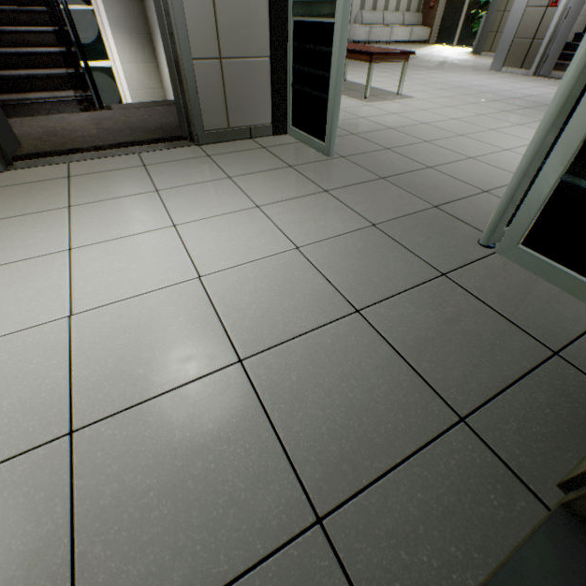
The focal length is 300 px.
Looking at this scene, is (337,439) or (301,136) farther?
(301,136)

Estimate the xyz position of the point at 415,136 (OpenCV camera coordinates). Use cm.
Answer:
(124, -158, 301)

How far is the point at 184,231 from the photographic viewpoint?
162 cm

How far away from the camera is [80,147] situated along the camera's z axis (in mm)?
2569

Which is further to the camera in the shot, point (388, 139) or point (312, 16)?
point (388, 139)

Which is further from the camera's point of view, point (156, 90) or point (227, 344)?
point (156, 90)

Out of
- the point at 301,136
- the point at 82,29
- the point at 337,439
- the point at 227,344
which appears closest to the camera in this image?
the point at 337,439

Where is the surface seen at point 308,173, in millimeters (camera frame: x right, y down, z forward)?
(117, -895, 2242)

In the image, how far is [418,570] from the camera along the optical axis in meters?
0.64

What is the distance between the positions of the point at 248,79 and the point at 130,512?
297cm

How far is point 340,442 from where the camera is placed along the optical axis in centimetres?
83

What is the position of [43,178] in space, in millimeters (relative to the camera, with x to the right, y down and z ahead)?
(-1735, -797, 2091)

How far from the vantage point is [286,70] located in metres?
2.62

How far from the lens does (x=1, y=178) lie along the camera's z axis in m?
2.08

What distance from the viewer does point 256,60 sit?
2489mm

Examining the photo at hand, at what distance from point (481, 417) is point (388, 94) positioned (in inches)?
205

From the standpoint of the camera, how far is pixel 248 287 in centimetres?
130

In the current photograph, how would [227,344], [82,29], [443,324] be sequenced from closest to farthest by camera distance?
1. [227,344]
2. [443,324]
3. [82,29]

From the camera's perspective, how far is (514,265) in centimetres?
145

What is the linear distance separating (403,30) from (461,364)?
700 inches

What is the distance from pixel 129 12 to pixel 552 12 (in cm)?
859

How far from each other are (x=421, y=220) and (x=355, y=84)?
4783mm

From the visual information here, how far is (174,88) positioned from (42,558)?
3.02 meters
